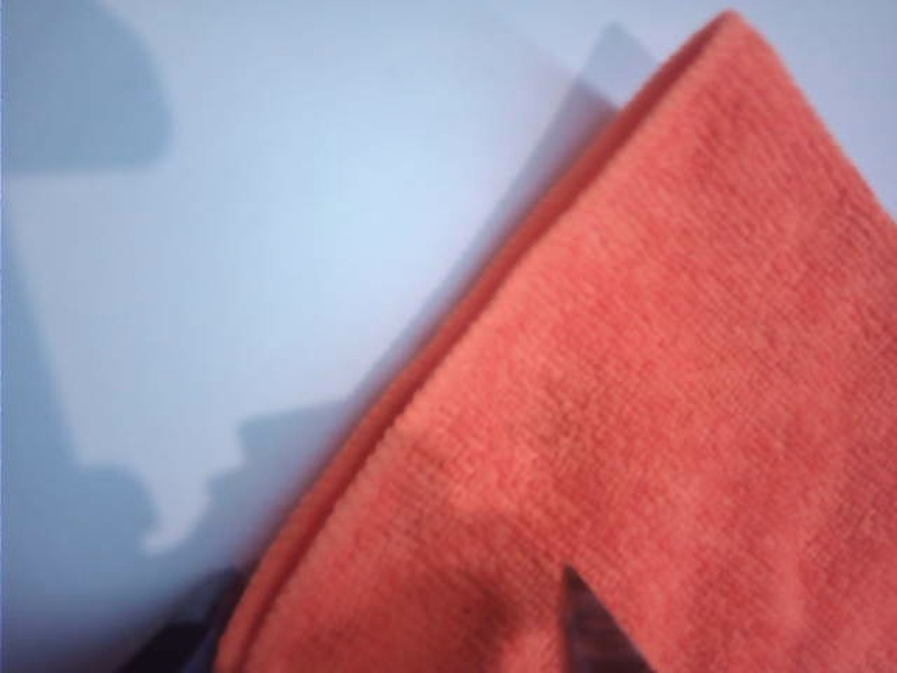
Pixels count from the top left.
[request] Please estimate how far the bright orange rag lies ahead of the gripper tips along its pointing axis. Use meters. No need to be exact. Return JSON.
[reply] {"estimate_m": 0.04}
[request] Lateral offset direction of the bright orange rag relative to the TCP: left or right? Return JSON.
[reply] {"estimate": "right"}
